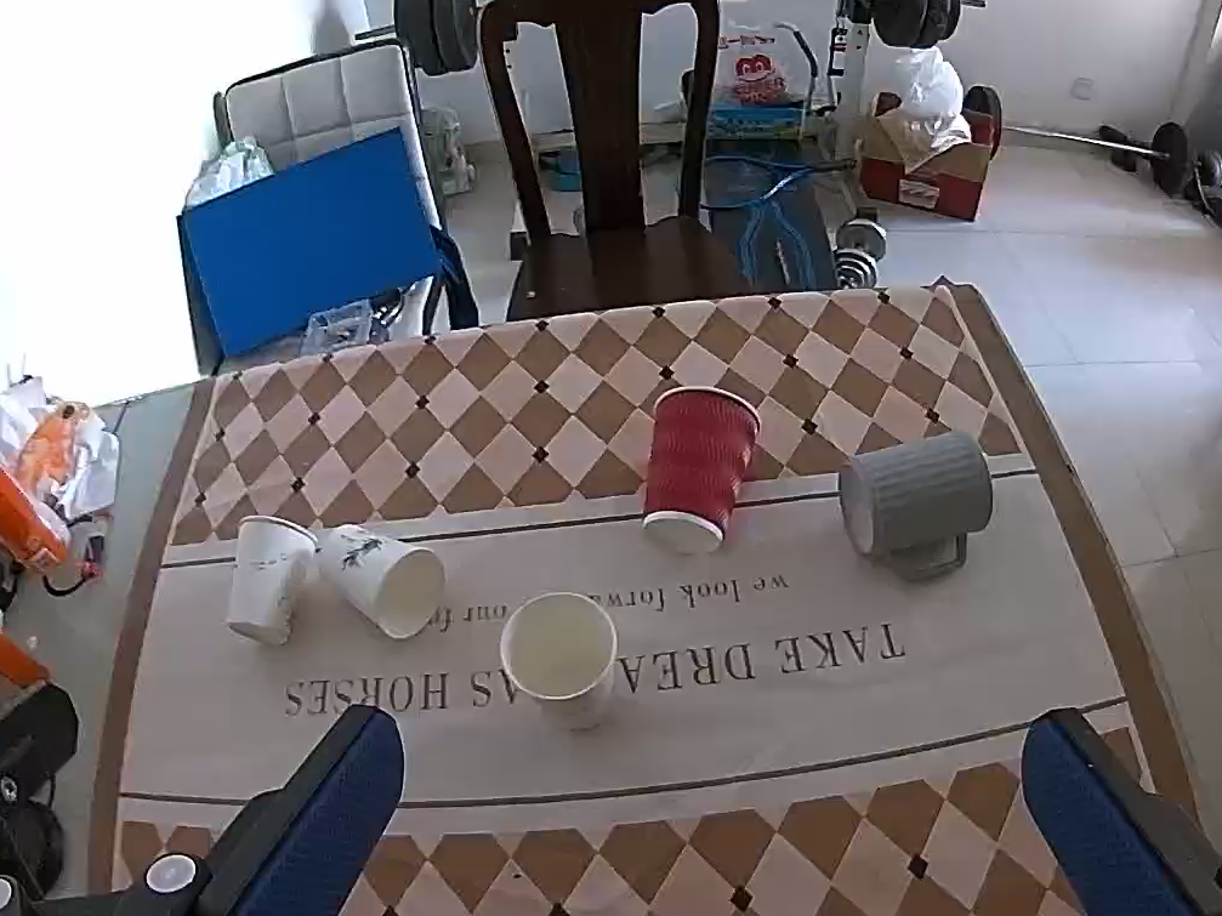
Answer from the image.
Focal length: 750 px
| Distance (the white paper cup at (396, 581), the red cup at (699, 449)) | 9.8 inches |
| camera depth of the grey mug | 21.3 inches |
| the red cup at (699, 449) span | 5.1 inches |
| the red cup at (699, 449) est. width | 2.9 inches |
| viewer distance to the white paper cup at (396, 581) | 20.2 inches |
